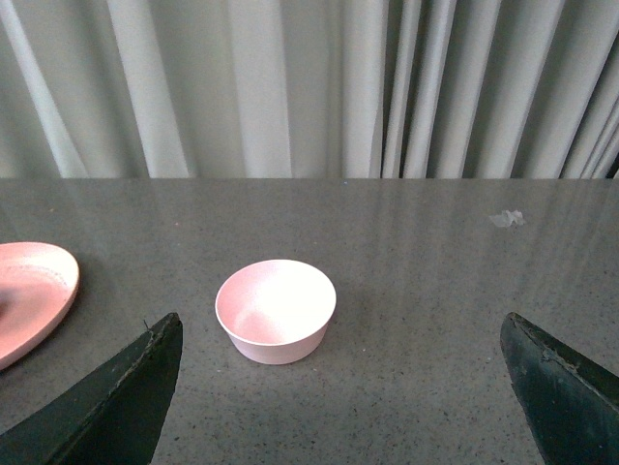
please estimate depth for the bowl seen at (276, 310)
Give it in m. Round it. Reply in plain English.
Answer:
It's 0.43 m away.
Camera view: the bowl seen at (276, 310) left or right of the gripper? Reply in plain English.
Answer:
Should be left.
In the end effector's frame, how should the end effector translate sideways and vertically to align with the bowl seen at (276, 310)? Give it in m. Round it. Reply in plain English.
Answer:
Go 0.05 m left and 0.22 m down.
